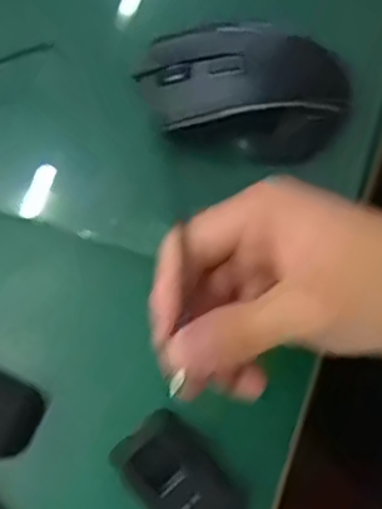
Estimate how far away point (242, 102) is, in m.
0.38
